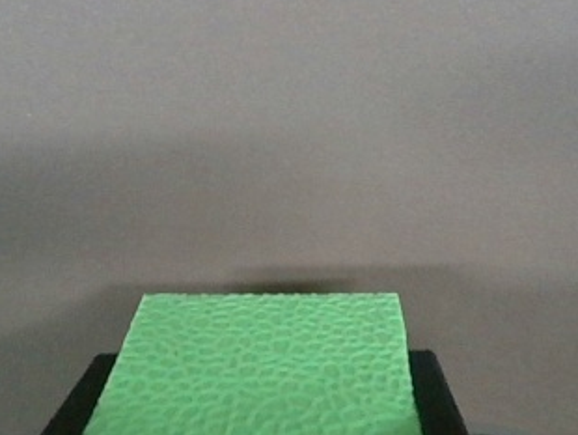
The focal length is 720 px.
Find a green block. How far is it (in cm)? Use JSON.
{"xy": [254, 432], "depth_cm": 12.2}
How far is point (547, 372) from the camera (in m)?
0.206
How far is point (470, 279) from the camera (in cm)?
20.3
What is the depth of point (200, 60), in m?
0.192
